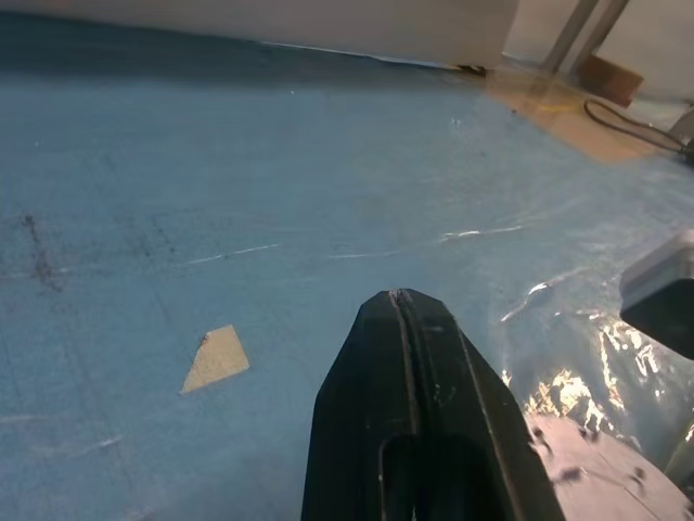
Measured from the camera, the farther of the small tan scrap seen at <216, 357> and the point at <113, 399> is the small tan scrap seen at <216, 357>.
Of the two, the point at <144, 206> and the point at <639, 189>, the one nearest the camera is the point at <144, 206>.
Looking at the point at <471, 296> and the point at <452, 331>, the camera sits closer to the point at <452, 331>.
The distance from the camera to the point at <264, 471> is 150 millimeters.
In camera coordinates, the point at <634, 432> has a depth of 223 millimeters.
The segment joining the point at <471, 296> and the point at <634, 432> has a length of 110 millimeters.
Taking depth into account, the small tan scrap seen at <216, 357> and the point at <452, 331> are 129 millimeters apart.
